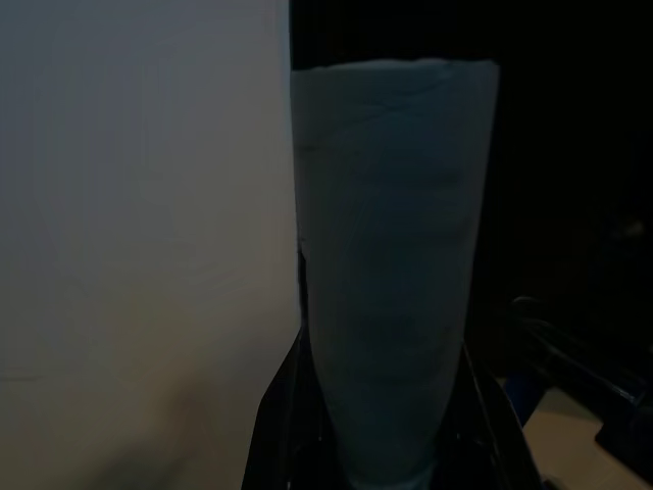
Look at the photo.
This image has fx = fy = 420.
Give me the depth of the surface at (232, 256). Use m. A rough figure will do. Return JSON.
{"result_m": 0.31}

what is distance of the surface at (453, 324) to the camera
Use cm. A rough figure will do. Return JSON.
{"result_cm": 6}

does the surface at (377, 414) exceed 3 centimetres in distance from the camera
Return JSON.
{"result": true}

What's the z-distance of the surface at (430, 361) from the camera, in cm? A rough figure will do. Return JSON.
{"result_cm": 6}

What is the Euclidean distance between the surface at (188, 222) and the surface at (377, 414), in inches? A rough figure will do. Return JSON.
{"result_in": 10}

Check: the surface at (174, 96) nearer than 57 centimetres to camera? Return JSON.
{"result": true}

